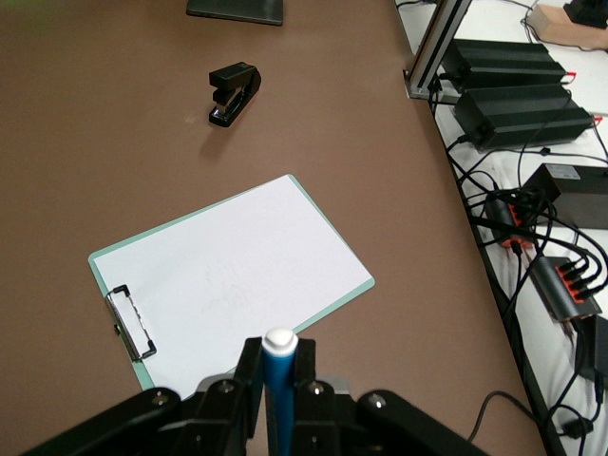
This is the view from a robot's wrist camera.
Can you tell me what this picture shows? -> A robot gripper holds a blue marker with a white end above a brown table with a clipboard of white paper and a black stapler, while black boxes and tangled cables sit off to the right.
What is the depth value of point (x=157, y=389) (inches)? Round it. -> 4 inches
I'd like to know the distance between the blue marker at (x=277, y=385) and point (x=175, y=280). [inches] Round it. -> 14 inches
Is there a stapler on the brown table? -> Yes, there is a black stapler on it.
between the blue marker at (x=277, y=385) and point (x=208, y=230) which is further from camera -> Point (x=208, y=230)
